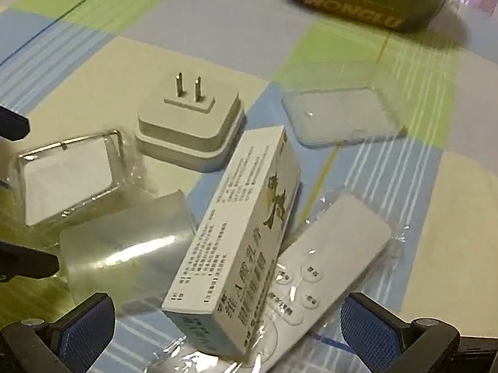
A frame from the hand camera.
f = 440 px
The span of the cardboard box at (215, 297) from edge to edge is 4 cm.
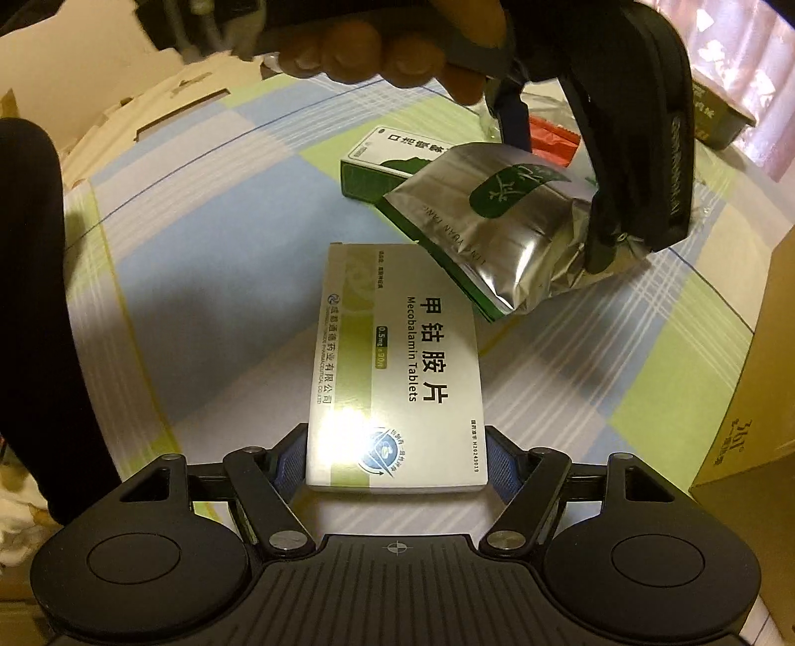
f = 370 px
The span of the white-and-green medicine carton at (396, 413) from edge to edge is 6 cm.
